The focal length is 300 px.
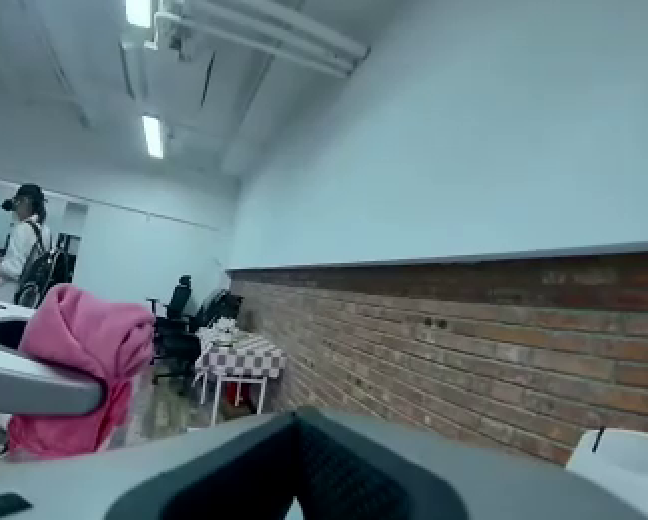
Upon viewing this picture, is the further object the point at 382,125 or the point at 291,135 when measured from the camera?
the point at 291,135

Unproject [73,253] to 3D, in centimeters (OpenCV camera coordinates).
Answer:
(-380.7, -6.8, 371.7)

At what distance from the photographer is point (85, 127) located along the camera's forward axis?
145.66 inches

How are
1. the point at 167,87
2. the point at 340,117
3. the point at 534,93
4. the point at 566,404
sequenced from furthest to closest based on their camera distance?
the point at 167,87
the point at 340,117
the point at 534,93
the point at 566,404

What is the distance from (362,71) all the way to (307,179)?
83.1cm

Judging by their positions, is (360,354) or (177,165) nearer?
(360,354)

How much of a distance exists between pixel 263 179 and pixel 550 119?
10.079ft

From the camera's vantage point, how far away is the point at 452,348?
99.7 centimetres

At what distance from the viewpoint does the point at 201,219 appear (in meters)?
4.476

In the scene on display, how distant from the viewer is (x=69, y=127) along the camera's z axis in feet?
11.690

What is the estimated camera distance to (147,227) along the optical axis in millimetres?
4130

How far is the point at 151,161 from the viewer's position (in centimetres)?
419.5

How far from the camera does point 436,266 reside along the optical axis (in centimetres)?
113.8

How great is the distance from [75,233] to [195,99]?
10.493 feet

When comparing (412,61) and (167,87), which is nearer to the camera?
(412,61)

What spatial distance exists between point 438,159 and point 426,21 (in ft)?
2.594

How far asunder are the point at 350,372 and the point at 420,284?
0.604m

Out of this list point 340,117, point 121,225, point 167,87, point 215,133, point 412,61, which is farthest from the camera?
point 121,225

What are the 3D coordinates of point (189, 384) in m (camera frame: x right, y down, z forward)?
(-1.427, 1.352, 2.923)

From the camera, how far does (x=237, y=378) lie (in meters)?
2.002

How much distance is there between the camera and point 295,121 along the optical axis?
2.690 metres

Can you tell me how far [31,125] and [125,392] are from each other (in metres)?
5.827

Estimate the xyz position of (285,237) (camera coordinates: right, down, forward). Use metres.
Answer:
(-0.296, -0.172, 2.315)
